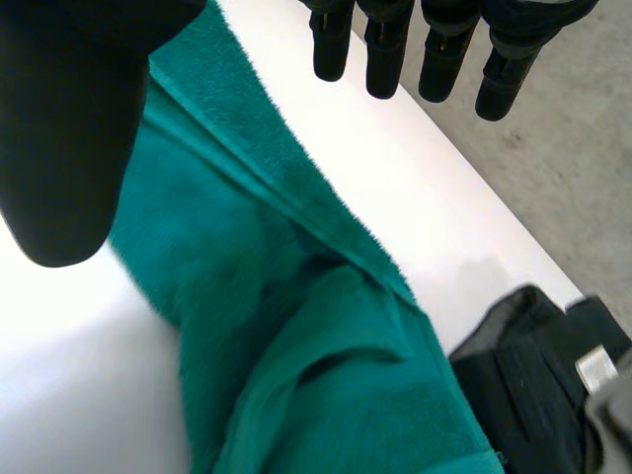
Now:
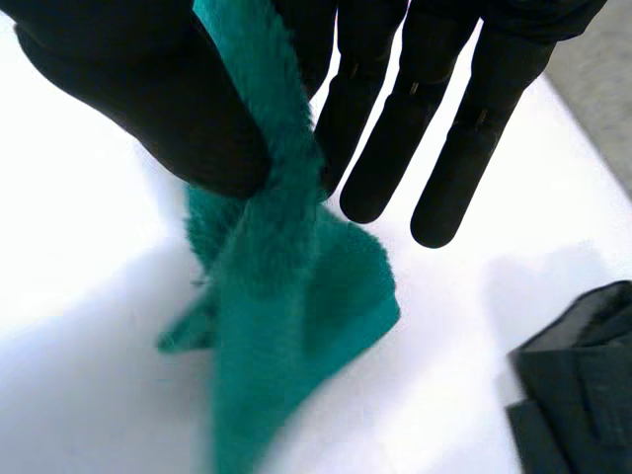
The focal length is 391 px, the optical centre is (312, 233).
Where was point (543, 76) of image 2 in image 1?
[431, 119]
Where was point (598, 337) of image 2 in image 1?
[513, 339]
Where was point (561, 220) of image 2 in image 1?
[465, 240]
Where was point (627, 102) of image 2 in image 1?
[500, 136]
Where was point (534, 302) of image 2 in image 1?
[452, 317]
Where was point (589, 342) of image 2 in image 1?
[506, 343]
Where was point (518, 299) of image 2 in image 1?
[437, 315]
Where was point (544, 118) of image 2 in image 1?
[437, 153]
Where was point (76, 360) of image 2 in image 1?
out of view
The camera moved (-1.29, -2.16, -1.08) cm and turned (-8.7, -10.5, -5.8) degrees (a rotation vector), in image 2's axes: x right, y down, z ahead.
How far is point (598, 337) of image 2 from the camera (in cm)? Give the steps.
In image 1: (513, 339)
Lens distortion: small
Corrected for the turn = (513, 339) rotated by (8.7, 10.5, 5.8) degrees = (594, 311)
Parallax in y = 311 − 337 = -26 px
Pixels from centre = 311 − 233 = 78 px
Depth = (focal length × move down − pixels from centre × move ahead) ÷ parallax = (391 × (-2.16) − 78 × (-1.08)) ÷ (-26) = (-844.56 − (-84.24)) ÷ (-26) = -760.32 ÷ (-26) = 29.2 cm
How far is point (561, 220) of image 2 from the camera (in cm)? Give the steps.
In image 1: (465, 240)
Lens distortion: small
Corrected for the turn = (465, 240) rotated by (8.7, 10.5, 5.8) degrees = (558, 199)
Parallax in y = 199 − 220 = -21 px
Pixels from centre = 199 − 233 = -34 px
Depth = (focal length × move down − pixels from centre × move ahead) ÷ parallax = (391 × (-2.16) − (-34) × (-1.08)) ÷ (-21) = (-844.56 − 36.72) ÷ (-21) = -881.28 ÷ (-21) = 42.0 cm
